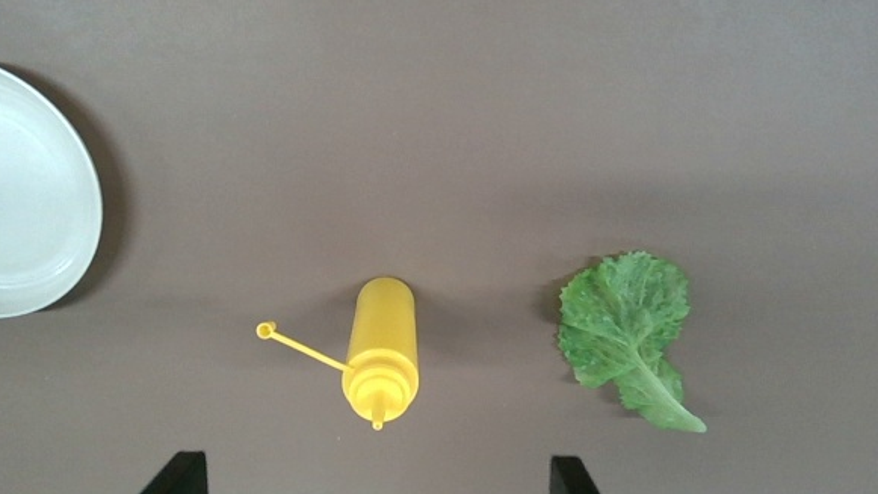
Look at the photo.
how far is the yellow squeeze bottle off the gripper centerline, left or right? Use a full sentence.
Answer:
Measured sideways from the fingers, the position of the yellow squeeze bottle is 0.013 metres to the left.
How far is the yellow squeeze bottle in front of your fingers, counting only the gripper's forward direction? Use a full sentence.
Answer:
The remaining forward travel before the fingers are even with the yellow squeeze bottle is 0.180 metres.
Along the gripper's pointing direction, how far is the fingertip plane from the leaf? Use a full sentence.
Answer:
The along-axis distance from the fingertips to the leaf works out to 0.311 metres.
How far must the arm move sideways so the gripper is aligned with the leaf? Use a full sentence.
Answer:
The lateral move that lines the hand up with the leaf is 0.179 metres to the right.
